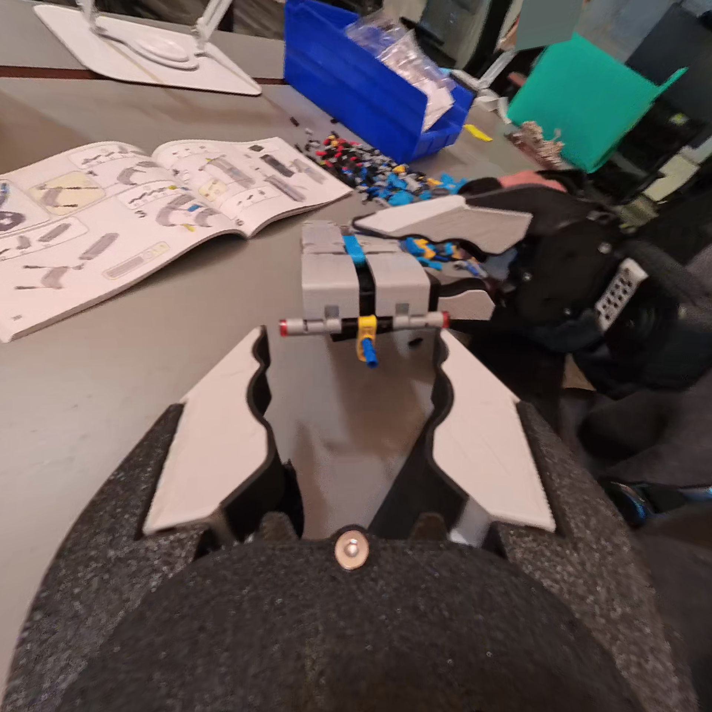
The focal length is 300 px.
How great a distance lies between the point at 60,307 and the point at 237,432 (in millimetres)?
189

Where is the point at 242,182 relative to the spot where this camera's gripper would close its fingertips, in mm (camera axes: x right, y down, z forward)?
(-114, -160, 148)

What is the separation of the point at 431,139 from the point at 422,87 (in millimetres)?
79

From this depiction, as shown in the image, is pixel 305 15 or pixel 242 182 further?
pixel 305 15

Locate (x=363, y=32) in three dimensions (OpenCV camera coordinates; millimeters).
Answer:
(12, -544, 503)

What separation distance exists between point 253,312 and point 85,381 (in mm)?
111

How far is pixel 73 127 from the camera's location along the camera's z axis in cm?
27.7

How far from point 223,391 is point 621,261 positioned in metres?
0.23

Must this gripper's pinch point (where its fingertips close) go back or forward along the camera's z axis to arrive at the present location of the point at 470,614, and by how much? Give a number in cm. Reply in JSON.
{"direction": "back", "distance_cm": 10.8}

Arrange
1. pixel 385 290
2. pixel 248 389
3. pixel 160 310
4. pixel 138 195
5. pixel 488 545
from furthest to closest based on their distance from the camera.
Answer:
pixel 138 195 → pixel 160 310 → pixel 385 290 → pixel 248 389 → pixel 488 545

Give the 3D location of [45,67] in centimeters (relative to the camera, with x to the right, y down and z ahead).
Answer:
(-32.1, -29.9, 30.9)

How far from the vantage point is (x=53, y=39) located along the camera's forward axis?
0.34m

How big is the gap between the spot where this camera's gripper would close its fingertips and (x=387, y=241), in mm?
57

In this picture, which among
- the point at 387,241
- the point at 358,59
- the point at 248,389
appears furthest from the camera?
the point at 358,59

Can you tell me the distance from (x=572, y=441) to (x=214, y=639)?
1.170 feet

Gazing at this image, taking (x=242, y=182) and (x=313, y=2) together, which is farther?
(x=313, y=2)

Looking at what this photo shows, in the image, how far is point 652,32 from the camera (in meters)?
4.17

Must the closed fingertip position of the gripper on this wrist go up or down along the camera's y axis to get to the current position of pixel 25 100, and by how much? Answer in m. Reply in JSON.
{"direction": "up", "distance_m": 0.219}

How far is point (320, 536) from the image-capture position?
0.557ft

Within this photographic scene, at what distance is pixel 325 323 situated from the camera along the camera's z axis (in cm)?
13.1

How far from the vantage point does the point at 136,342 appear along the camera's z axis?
192mm

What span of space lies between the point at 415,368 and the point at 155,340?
0.653ft

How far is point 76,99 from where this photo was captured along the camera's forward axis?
299 millimetres

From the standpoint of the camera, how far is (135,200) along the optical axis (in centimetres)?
23.3

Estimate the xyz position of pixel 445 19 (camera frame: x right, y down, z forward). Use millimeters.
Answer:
(1249, -4719, 4184)

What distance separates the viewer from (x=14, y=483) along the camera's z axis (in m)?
0.14

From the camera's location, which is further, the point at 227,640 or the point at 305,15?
the point at 305,15
